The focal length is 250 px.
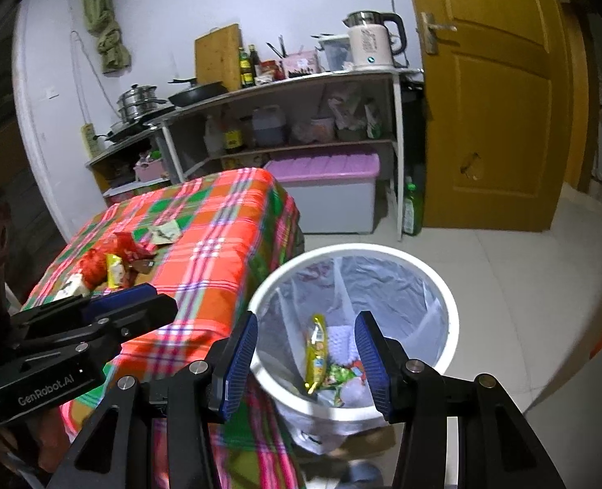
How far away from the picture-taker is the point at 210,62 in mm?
1082

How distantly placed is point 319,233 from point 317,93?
0.751 metres

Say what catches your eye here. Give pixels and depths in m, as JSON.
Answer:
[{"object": "lined bin", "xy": [450, 308], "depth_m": 0.238}]

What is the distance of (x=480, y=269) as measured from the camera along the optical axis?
2.805 ft

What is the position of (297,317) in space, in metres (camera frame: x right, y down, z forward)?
(-0.005, 0.108, 0.368)

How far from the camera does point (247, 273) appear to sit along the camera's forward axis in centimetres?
31.7

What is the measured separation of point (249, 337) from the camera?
0.103 m

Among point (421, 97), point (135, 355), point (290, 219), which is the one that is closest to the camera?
point (135, 355)

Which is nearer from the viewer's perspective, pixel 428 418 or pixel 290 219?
pixel 428 418

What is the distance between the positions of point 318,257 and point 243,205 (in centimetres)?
16.5

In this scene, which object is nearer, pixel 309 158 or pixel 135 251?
pixel 135 251

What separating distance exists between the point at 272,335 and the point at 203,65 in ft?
4.848

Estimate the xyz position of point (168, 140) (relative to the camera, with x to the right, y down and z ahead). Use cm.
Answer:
(-62.2, -49.6, 100.9)

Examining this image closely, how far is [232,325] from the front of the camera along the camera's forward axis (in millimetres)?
246

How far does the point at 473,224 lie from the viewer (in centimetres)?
102.8

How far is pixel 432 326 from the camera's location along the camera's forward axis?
0.265 m

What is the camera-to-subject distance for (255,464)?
0.162 metres

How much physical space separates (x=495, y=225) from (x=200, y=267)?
1.305 metres
